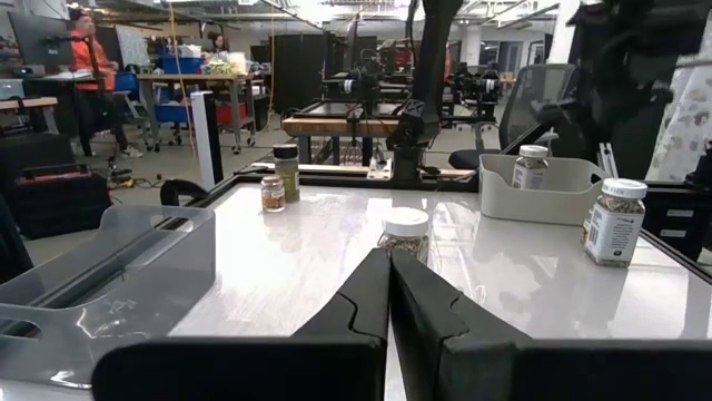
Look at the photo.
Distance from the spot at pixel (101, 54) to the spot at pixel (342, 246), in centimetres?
Around 440.0 cm.
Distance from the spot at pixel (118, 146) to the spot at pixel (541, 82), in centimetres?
Around 440.1 cm.
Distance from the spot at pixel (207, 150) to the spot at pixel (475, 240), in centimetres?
Around 277.5 cm.
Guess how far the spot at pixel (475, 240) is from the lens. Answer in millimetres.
Around 537 mm.
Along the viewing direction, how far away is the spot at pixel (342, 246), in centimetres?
Around 51.5 cm.
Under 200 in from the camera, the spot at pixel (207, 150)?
Yes.
